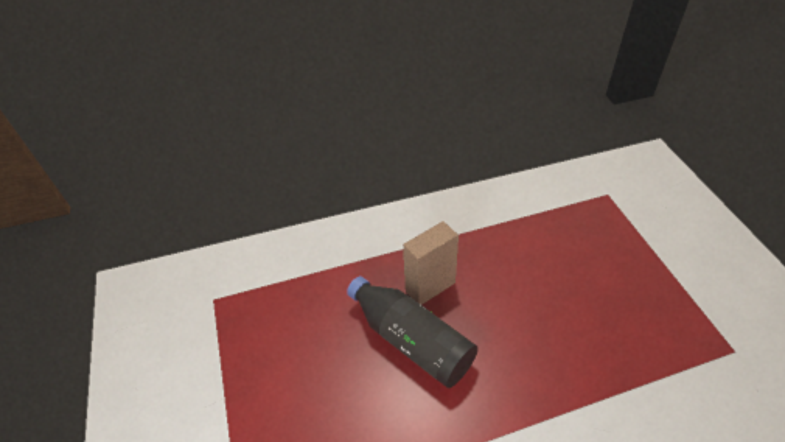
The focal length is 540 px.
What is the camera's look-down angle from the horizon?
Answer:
47°
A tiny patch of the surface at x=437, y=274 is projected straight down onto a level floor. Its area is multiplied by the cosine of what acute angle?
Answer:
90°
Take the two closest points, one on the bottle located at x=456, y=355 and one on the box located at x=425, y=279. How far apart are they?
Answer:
1.5 cm
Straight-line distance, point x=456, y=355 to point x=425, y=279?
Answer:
11.7 cm
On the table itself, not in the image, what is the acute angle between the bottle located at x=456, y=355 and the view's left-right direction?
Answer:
43°
